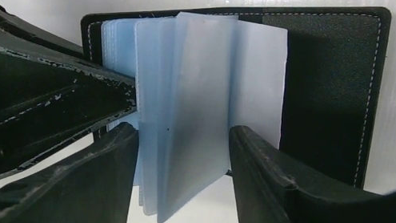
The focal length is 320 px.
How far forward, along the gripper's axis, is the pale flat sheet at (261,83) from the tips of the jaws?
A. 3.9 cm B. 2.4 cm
B. 2.4 cm

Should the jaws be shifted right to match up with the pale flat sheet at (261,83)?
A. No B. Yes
B. Yes

